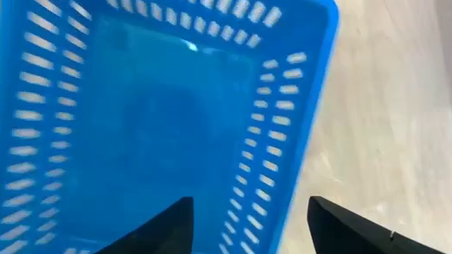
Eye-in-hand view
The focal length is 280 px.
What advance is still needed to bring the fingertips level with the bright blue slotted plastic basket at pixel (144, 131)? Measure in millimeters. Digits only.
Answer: 50
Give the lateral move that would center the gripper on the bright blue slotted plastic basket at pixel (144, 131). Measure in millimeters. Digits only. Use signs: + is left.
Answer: 53
